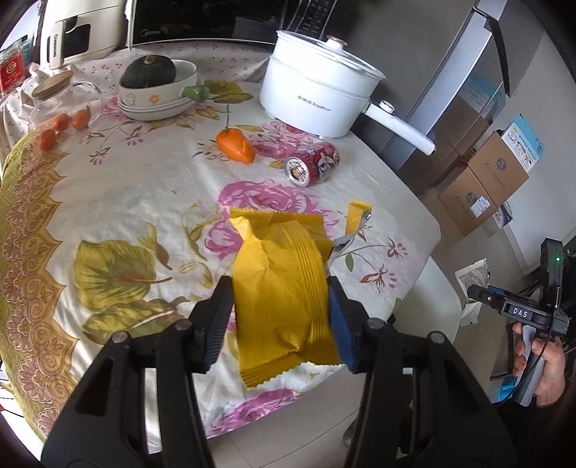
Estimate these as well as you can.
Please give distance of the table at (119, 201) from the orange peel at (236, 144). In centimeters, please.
approx. 17.9 cm
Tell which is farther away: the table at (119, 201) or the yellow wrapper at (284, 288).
the table
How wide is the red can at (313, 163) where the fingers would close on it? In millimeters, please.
approx. 57 mm
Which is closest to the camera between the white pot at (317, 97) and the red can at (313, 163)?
the red can
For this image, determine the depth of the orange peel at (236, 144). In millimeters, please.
approx. 298 mm
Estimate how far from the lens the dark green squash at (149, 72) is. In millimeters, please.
approx. 248 mm
